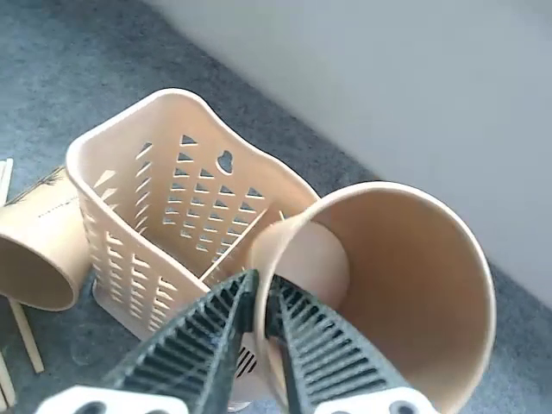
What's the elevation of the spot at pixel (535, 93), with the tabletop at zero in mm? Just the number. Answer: 169
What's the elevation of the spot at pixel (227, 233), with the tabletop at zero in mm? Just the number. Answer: 75
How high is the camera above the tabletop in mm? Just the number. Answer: 300
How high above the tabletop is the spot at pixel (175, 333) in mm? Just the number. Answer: 200
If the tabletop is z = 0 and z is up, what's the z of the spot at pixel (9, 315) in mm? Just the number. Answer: 0
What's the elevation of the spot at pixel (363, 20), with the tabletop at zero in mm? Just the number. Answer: 132
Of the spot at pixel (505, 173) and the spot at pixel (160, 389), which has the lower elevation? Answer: spot at pixel (505, 173)
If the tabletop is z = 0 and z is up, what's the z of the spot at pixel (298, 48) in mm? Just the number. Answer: 71
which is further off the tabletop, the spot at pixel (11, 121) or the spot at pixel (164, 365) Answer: spot at pixel (164, 365)
